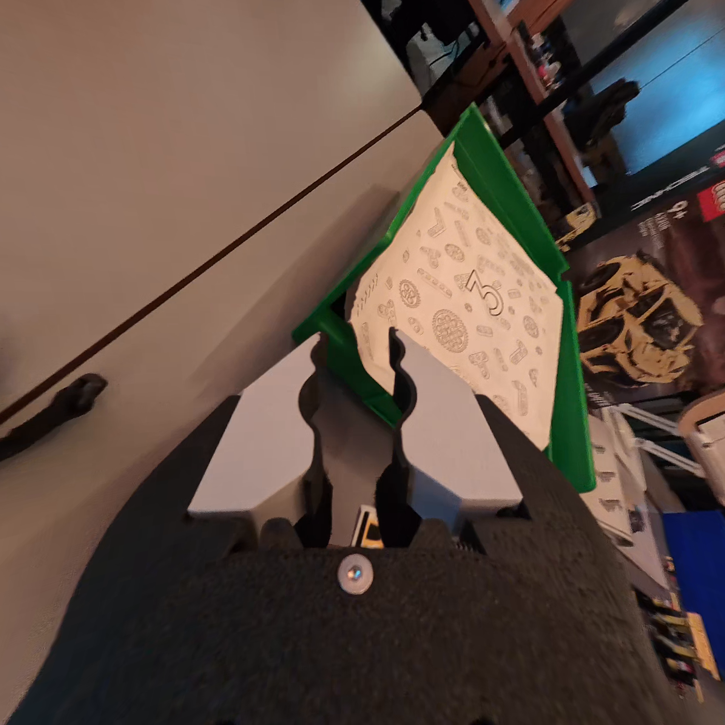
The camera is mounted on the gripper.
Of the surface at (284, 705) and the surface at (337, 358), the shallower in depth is the surface at (284, 705).
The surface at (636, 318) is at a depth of 424 millimetres.
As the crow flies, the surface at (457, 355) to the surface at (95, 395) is 203 millimetres.
